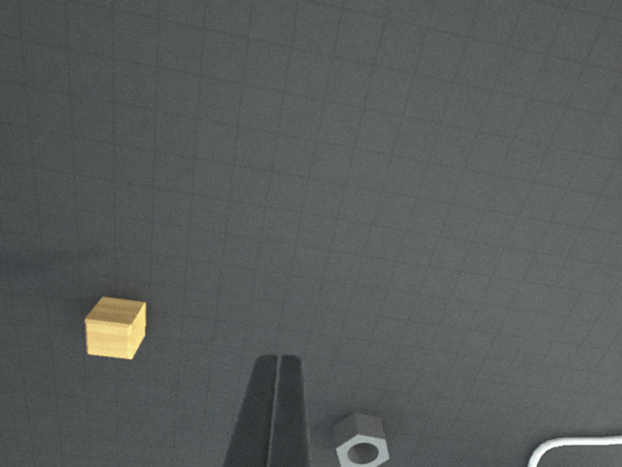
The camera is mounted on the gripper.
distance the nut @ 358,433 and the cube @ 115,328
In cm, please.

15.8 centimetres.

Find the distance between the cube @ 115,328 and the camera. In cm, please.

20.2 centimetres.

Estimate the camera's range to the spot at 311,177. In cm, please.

19.5 centimetres.

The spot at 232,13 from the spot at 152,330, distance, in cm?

17.3 centimetres.

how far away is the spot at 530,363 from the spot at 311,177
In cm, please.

18.5 centimetres.

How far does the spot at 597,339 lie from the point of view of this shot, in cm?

24.3 centimetres.

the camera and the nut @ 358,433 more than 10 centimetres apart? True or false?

True.

